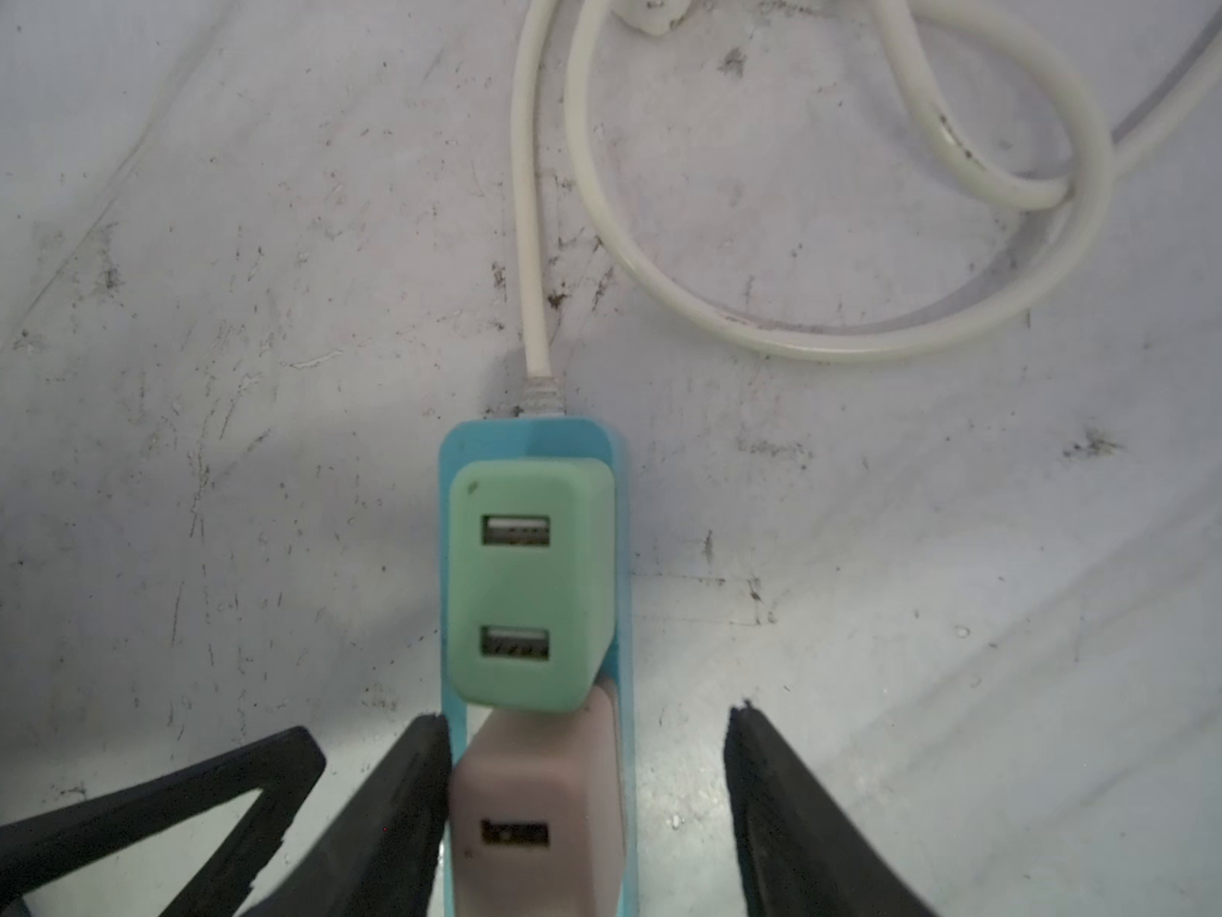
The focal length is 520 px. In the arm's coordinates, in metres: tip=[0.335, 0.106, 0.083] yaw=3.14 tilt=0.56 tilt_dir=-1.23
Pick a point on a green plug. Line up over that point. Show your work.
Green plug: at (532, 510)
Going straight down, the gripper lands at: (575, 738)
Gap right in the image: about -0.005 m
Gap up in the image: about 0.039 m
Image right, in the arm's axes = (cos(yaw), sin(yaw)) = (cos(3.14), sin(3.14)) = (-1.000, 0.002)
Image up, in the arm's axes = (-sin(yaw), cos(yaw)) = (-0.002, -1.000)
Move = gap right * image right + gap up * image up = -0.005 * (-1.000, 0.002) + 0.039 * (-0.002, -1.000) = (0.005, -0.039) m
New position = tip + move = (0.335, 0.106) + (0.005, -0.039) = (0.340, 0.067) m
Length of the move = sqrt(0.005^2 + (-0.039)^2) = 0.039 m
Lined up before moving (within 0.02 m)? 0.039 >= 0.02, so no
